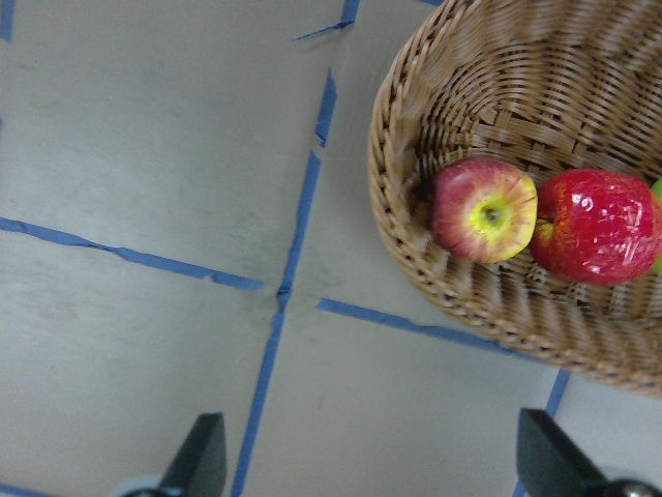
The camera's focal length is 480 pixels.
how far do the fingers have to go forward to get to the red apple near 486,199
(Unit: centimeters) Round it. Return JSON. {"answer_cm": 13}
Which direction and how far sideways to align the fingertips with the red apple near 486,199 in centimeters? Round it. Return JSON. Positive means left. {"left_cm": -8}
